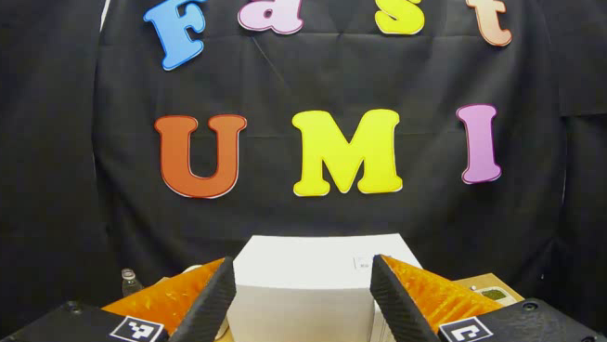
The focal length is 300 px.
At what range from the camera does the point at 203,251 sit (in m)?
0.889

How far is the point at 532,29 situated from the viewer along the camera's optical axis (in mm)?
729

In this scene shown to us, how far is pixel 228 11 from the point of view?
82.6 centimetres

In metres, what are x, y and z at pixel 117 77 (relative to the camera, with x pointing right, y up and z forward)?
(-0.633, 0.330, 0.811)

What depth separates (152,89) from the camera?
0.851m

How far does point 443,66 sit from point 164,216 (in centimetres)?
105.0

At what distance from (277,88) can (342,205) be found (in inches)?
17.69

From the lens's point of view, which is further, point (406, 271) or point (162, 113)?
point (162, 113)

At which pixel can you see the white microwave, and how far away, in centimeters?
(314, 307), 49.4 centimeters

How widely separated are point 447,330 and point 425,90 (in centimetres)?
90.4

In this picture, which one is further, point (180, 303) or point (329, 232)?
point (329, 232)

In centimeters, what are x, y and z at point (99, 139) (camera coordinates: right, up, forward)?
(-67.4, 9.0, 81.0)

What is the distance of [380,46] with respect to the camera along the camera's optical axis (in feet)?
2.702

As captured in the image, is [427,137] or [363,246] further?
[427,137]

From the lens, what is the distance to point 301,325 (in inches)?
19.97

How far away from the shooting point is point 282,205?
88.9cm

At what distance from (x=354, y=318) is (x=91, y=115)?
3.235 feet

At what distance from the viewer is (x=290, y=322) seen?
50.7cm
